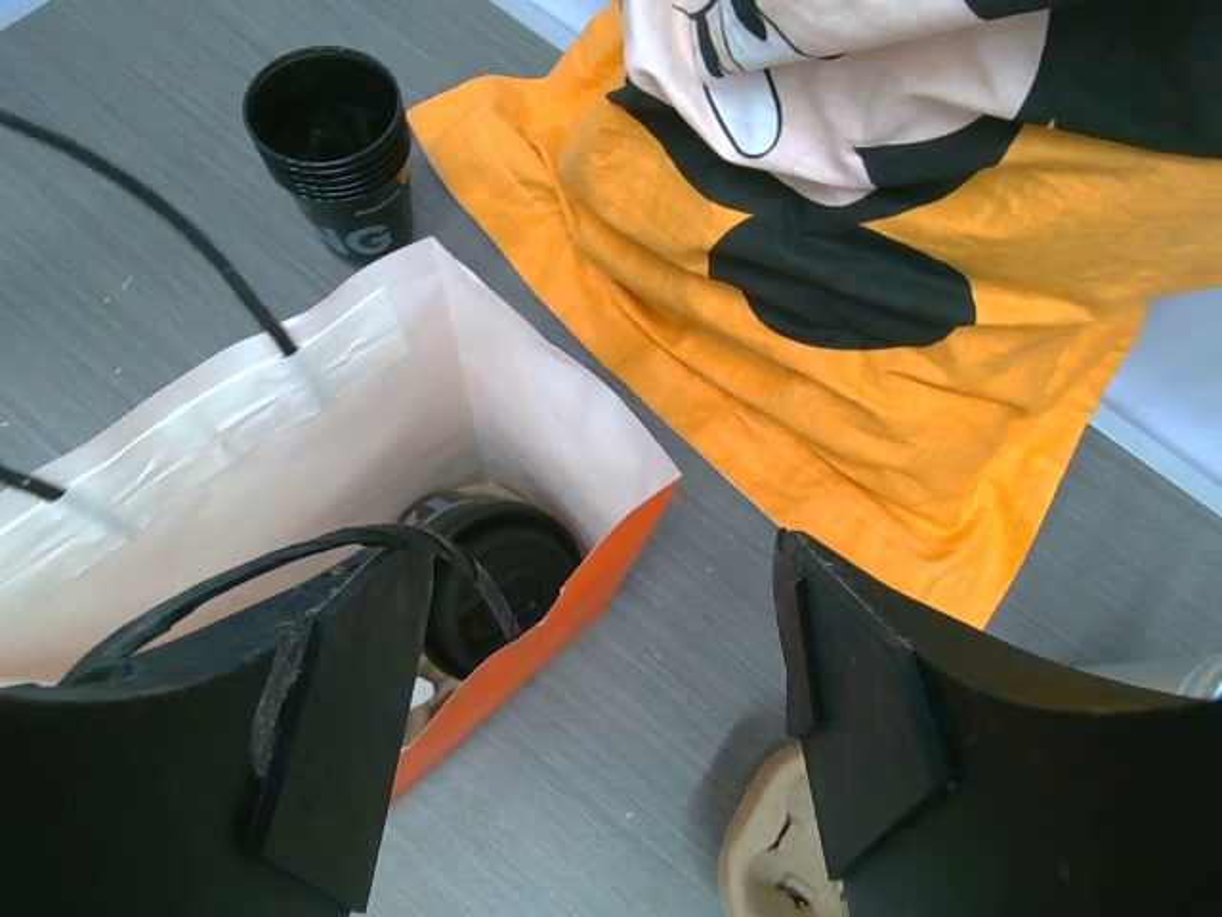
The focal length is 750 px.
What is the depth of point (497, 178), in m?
0.549
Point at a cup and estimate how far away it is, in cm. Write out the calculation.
Position in the image: (325, 115)
Endpoints: (277, 181), (405, 122)
Size in the image = √((405 - 277)² + (181 - 122)²) = 141 px
True size ≈ 8.5 cm
Depth = focal length × true size / size in the image = 750 × 8.5 / 141 = 45.2 cm
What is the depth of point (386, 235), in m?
0.501
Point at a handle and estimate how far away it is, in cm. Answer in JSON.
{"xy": [396, 543], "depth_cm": 13.3}
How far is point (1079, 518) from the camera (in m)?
0.516
